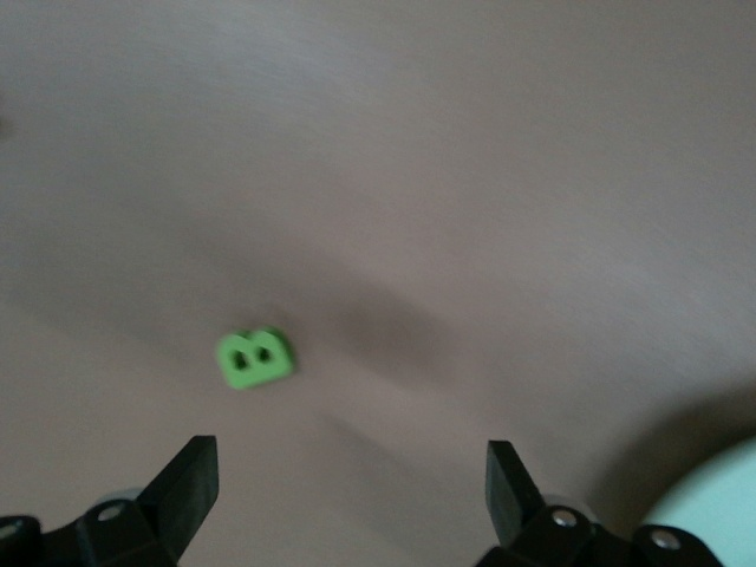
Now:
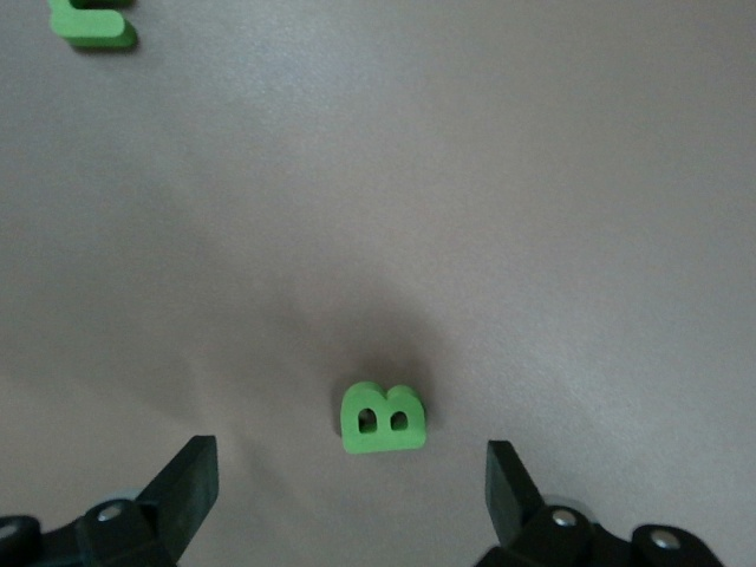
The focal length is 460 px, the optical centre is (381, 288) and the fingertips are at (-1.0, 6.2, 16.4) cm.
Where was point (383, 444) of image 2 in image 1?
[259, 377]
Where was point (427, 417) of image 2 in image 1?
[289, 348]
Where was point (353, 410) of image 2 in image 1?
[226, 354]
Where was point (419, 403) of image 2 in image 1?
[277, 338]
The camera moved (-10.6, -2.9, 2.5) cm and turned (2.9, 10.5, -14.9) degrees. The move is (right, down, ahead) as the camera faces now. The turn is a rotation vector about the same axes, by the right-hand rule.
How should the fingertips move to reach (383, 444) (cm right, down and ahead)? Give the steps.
Same point in image 1: (259, 377)
Lens distortion: small
Corrected for the turn = (259, 377) rotated by (-2.9, -10.5, 14.9) degrees = (138, 360)
Parallax in x = 138 - 383 = -245 px
Pixels from centre = 138 - 381 = -243 px
Depth = (focal length * move right - pixels from centre * move ahead) / parallax = (460 * (-10.6) - (-243) * 2.5) / (-245) = (-4876 - (-607.5)) / (-245) = -4268.5 / (-245) = 17.4 cm
Right of the camera = (x - centre x) * depth / focal length = (383 - 381) * 17.4 / 460 = 0.1 cm
Down from the camera = (y - centre y) * depth / focal length = (444 - 288) * 17.4 / 460 = 5.9 cm
Offset = (right, down, depth) - fingertips = (0.1, 5.9, 17.4) - (-1.0, 6.2, 16.4) = (1.1, -0.3, 1.0) cm
Between the fingers? maybe
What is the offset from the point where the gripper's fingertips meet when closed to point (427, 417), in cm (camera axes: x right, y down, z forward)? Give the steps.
Same point in image 1: (289, 348)
Lens distortion: small
Corrected for the turn = (289, 348) rotated by (-2.9, -10.5, 14.9) degrees = (180, 337)
Parallax in x = 180 - 427 = -247 px
Pixels from centre = 180 - 381 = -201 px
Depth = (focal length * move right - pixels from centre * move ahead) / parallax = (460 * (-10.6) - (-201) * 2.5) / (-247) = (-4876 - (-502.5)) / (-247) = -4373.5 / (-247) = 17.7 cm
Right of the camera = (x - centre x) * depth / focal length = (427 - 381) * 17.7 / 460 = 1.8 cm
Down from the camera = (y - centre y) * depth / focal length = (417 - 288) * 17.7 / 460 = 5.0 cm
Offset = (right, down, depth) - fingertips = (1.8, 5.0, 17.7) - (-1.0, 6.2, 16.4) = (2.8, -1.2, 1.3) cm
Between the fingers? maybe
